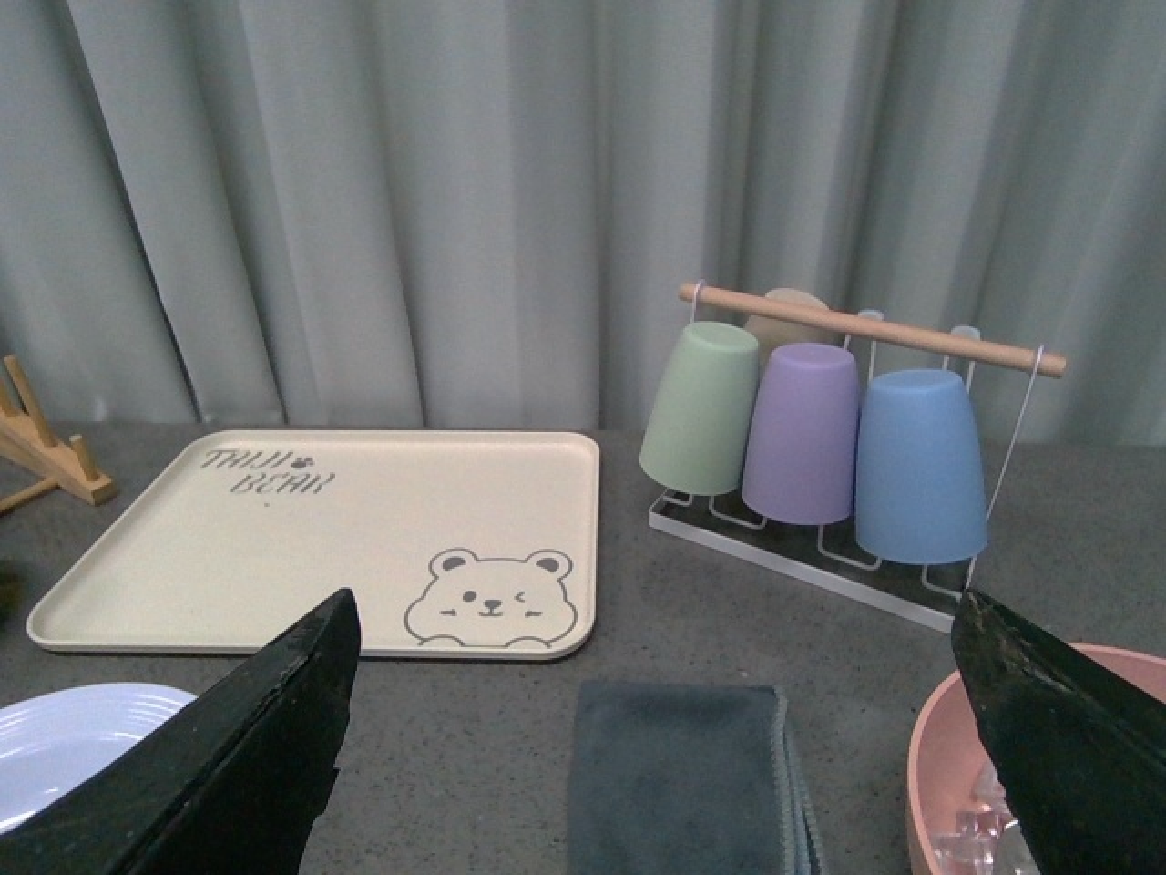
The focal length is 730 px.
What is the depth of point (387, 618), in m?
0.489
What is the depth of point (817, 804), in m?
0.366
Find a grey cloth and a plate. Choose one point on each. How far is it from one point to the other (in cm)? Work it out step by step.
Grey cloth: pixel (685, 773), depth ≈ 37.6 cm
Plate: pixel (460, 536), depth ≈ 56.7 cm
Difference across the image ≈ 18.0 cm
Depth difference = 56.7 - 37.6 = 19.1 cm
Total distance = sqrt(difference across the image^2 + depth difference^2) = sqrt(18.0^2 + 19.1^2) = 26.2 cm
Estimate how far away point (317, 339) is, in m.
0.663
